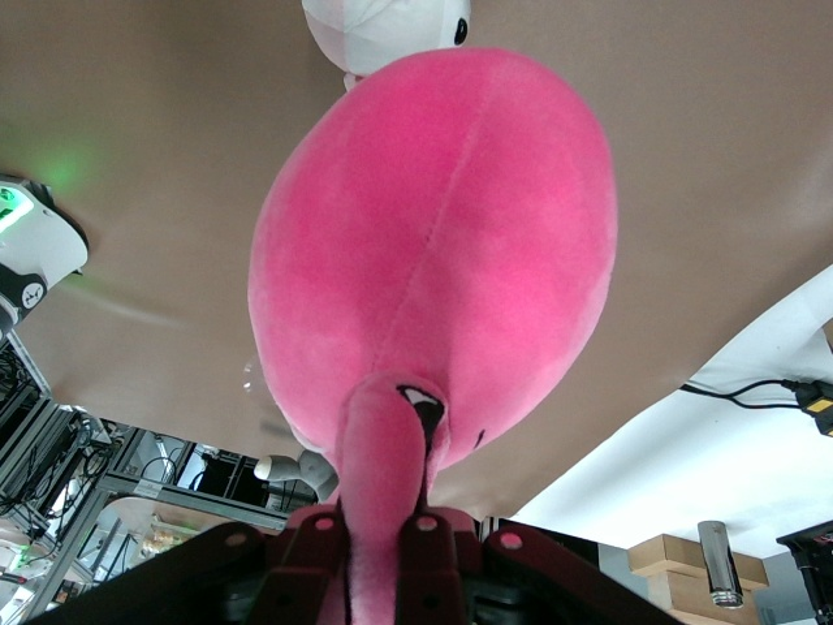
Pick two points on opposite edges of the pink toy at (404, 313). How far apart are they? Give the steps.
True size ≈ 12.7 cm
Edge pixels: (262, 214), (535, 404)
Apparent size = √((535 - 262)² + (404 - 214)²) = 333 px
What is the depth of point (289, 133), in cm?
54.7
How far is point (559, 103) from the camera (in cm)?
19.5
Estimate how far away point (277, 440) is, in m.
1.191
